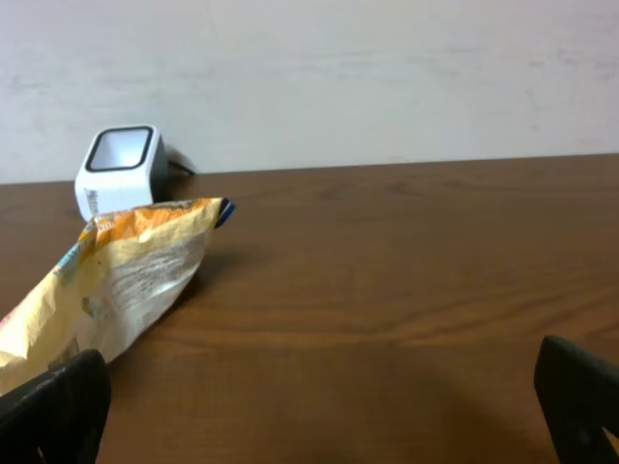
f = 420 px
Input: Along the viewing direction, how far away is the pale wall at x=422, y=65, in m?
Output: 0.530 m
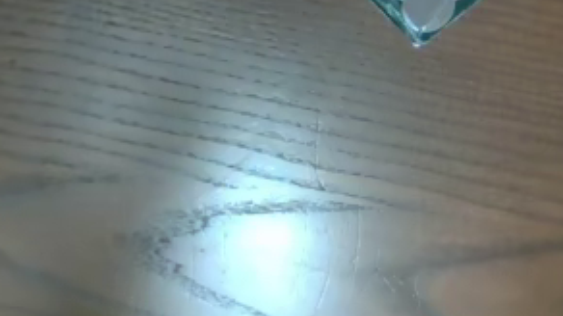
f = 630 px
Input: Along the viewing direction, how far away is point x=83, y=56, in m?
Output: 0.239 m
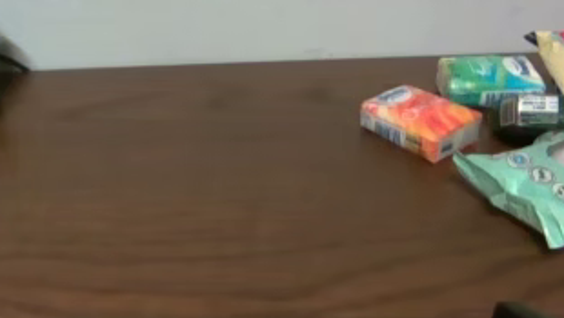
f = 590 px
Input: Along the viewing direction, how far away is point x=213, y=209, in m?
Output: 0.403 m
